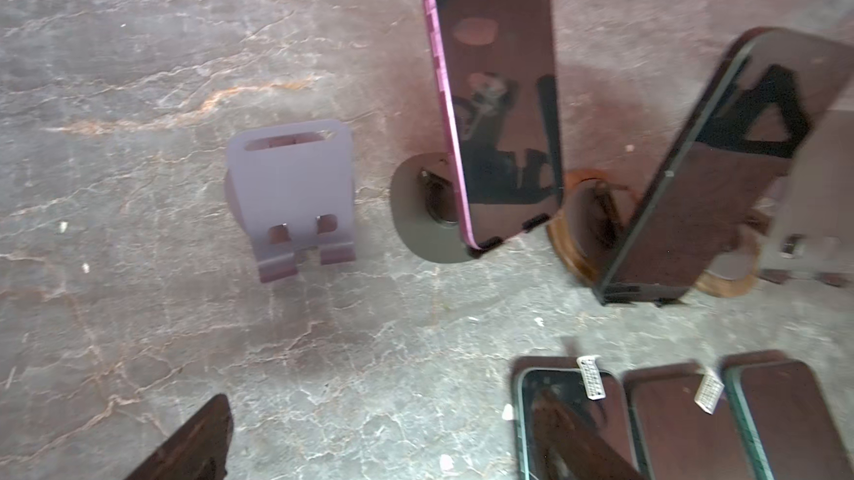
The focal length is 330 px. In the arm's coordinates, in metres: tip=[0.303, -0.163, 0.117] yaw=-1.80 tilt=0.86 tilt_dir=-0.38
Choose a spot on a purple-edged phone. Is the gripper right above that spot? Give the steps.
Purple-edged phone: at (499, 83)
Going straight down, the gripper lands at: (347, 387)
Gap right in the picture: about 0.063 m
Gap up in the picture: about 0.130 m
Picture right, in the arm's axes = (cos(yaw), sin(yaw)) = (cos(-1.80), sin(-1.80)) = (-0.227, -0.974)
Picture up, in the arm's axes = (-sin(yaw), cos(yaw)) = (0.974, -0.227)
Move = gap right * picture right + gap up * picture up = 0.063 * (-0.227, -0.974) + 0.130 * (0.974, -0.227) = (0.112, -0.091) m
New position = tip + move = (0.303, -0.163) + (0.112, -0.091) = (0.415, -0.254) m
Length of the move = sqrt(0.112^2 + (-0.091)^2) = 0.144 m
Lined up (within 0.02 m)? 0.144 >= 0.02, so no
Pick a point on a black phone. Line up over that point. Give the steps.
Black phone: at (718, 169)
Going straight down, the gripper lands at: (347, 387)
Gap right in the picture: about 0.184 m
Gap up in the picture: about 0.098 m
Picture right, in the arm's axes = (cos(yaw), sin(yaw)) = (cos(-1.80), sin(-1.80)) = (-0.227, -0.974)
Picture up, in the arm's axes = (-sin(yaw), cos(yaw)) = (0.974, -0.227)
Move = gap right * picture right + gap up * picture up = 0.184 * (-0.227, -0.974) + 0.098 * (0.974, -0.227) = (0.054, -0.201) m
New position = tip + move = (0.303, -0.163) + (0.054, -0.201) = (0.357, -0.364) m
Length of the move = sqrt(0.054^2 + (-0.201)^2) = 0.208 m
Already lined up (within 0.02 m)? 0.208 >= 0.02, so no
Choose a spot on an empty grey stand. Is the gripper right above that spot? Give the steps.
Empty grey stand: at (292, 185)
Going straight down, the gripper lands at: (347, 387)
Gap right in the picture: about -0.035 m
Gap up in the picture: about 0.092 m
Picture right, in the arm's axes = (cos(yaw), sin(yaw)) = (cos(-1.80), sin(-1.80)) = (-0.227, -0.974)
Picture up, in the arm's axes = (-sin(yaw), cos(yaw)) = (0.974, -0.227)
Move = gap right * picture right + gap up * picture up = -0.035 * (-0.227, -0.974) + 0.092 * (0.974, -0.227) = (0.098, 0.013) m
New position = tip + move = (0.303, -0.163) + (0.098, 0.013) = (0.401, -0.150) m
Length of the move = sqrt(0.098^2 + 0.013^2) = 0.099 m
Lined up (within 0.02 m)? 0.099 >= 0.02, so no
